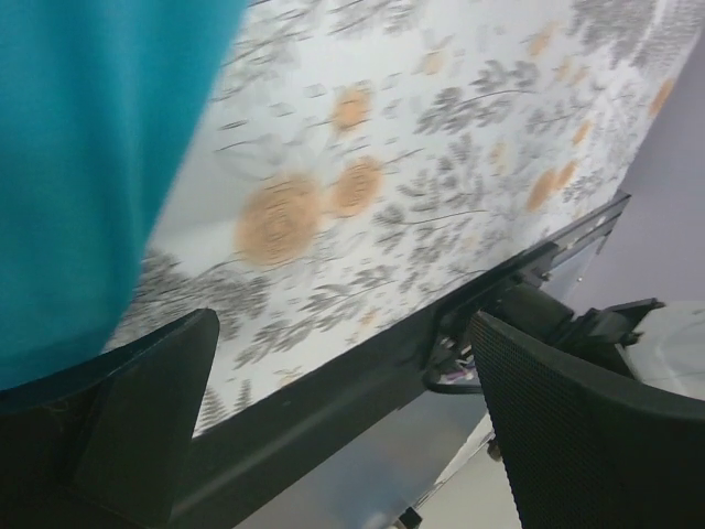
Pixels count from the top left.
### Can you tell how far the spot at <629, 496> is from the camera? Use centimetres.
6.6 cm

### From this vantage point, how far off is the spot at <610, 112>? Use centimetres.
36.8 cm

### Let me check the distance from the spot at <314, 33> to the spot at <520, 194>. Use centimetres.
23.5 cm

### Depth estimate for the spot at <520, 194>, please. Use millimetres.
327 mm

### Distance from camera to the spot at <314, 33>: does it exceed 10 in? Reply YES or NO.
NO

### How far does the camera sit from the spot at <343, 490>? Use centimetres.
41.7 cm

